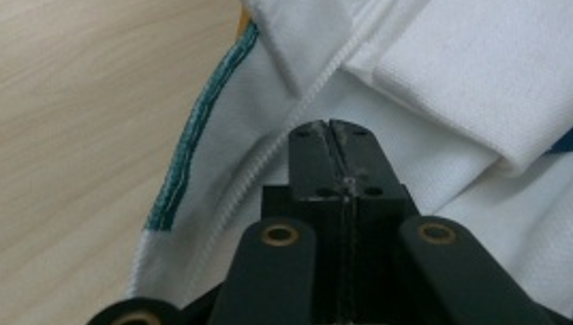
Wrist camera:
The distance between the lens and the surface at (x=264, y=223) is 7.6 centimeters.
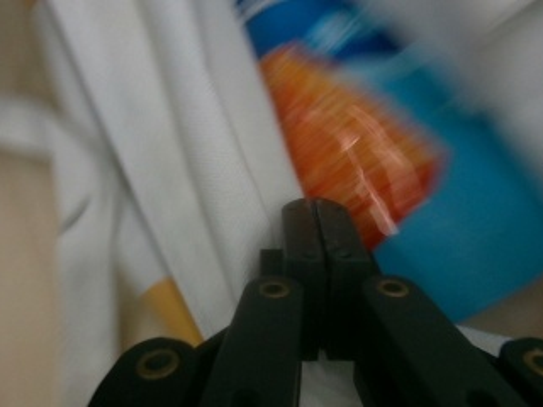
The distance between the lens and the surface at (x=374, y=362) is 6.6 centimeters.
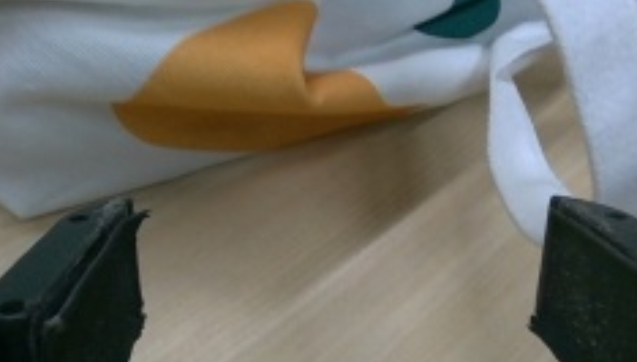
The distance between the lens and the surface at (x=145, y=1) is 14.6 centimeters.
